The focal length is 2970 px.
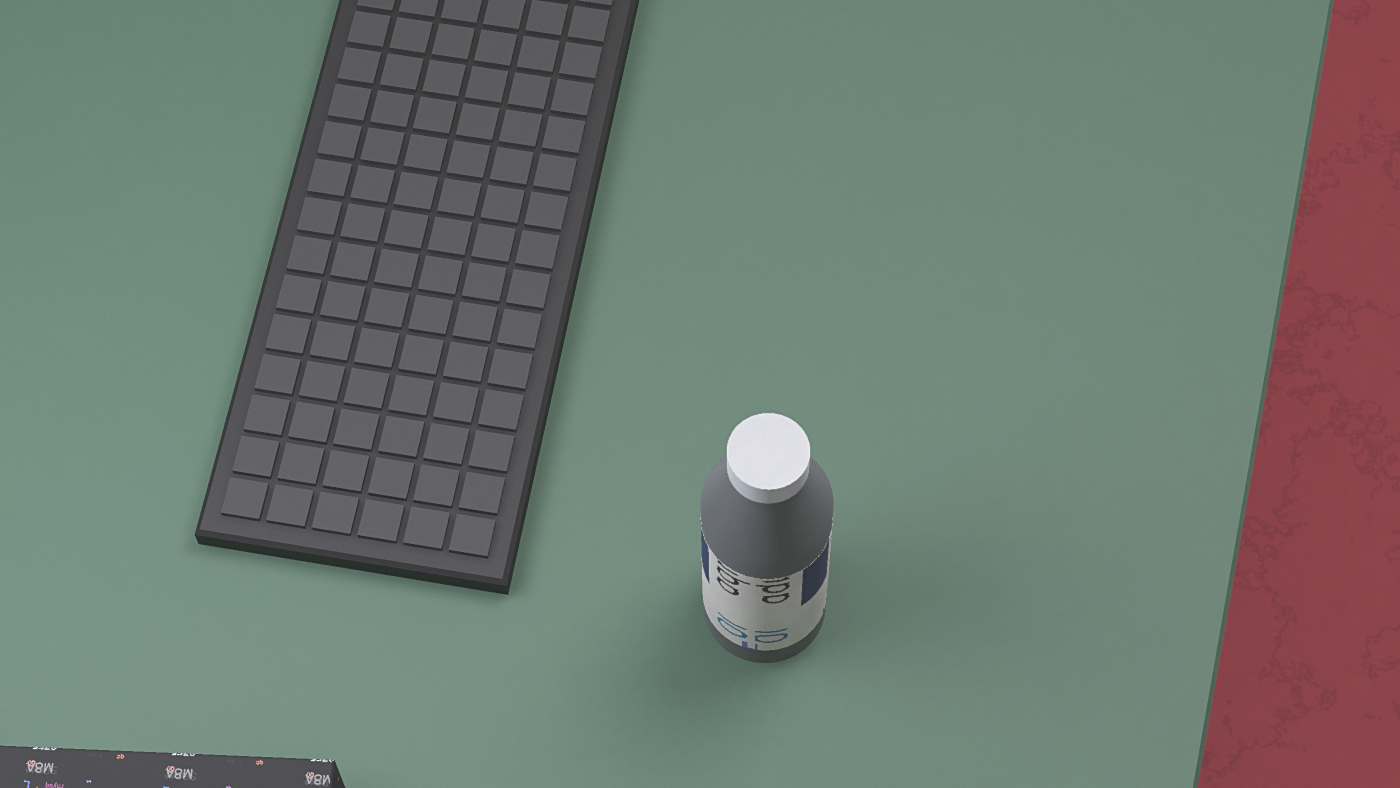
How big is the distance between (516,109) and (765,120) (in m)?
0.109

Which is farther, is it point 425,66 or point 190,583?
point 425,66

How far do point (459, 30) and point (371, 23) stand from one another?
39 mm

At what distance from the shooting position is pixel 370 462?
1221mm

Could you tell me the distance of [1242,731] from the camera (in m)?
2.150

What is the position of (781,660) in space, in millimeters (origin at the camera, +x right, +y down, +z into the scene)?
(33, 107, 1197)

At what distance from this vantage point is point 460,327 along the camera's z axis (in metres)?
1.244

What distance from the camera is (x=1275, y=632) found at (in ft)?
7.159

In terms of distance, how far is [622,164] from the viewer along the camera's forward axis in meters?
1.296

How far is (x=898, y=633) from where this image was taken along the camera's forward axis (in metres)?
1.202

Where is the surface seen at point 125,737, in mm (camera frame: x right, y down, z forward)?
(-230, 137, 1186)

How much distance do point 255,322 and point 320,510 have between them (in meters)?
0.093

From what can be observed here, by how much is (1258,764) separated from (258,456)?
1.116m

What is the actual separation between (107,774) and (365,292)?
240 millimetres

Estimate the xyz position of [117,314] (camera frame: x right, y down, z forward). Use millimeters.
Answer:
(-249, -34, 1267)

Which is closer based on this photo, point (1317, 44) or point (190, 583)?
point (190, 583)

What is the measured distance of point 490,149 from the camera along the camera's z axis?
128.2 cm

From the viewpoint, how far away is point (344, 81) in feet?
4.258

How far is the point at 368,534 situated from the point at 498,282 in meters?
0.125

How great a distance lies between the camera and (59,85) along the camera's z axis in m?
1.316
